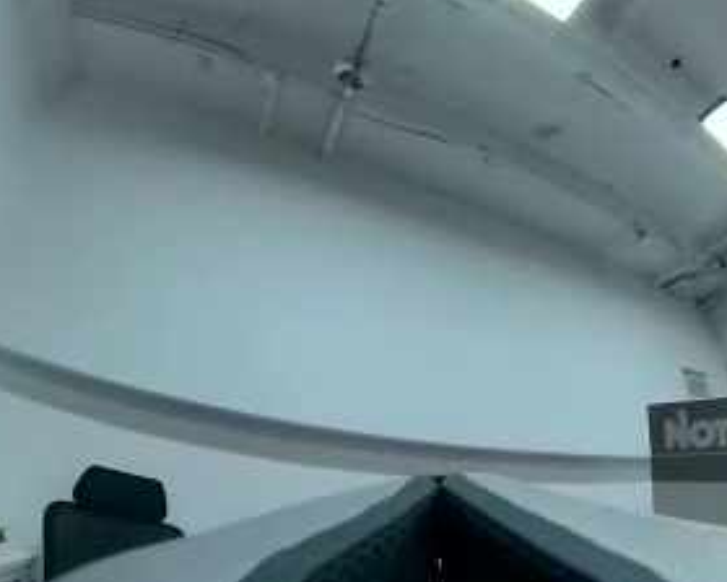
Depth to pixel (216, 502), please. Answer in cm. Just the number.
151

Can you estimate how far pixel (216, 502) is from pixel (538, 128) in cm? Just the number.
277

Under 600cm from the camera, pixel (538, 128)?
yes

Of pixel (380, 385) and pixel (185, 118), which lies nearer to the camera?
pixel (380, 385)

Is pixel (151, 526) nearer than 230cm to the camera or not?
yes

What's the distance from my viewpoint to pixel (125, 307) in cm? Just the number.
166

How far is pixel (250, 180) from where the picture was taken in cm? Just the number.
219

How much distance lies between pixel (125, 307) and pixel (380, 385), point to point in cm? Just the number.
121

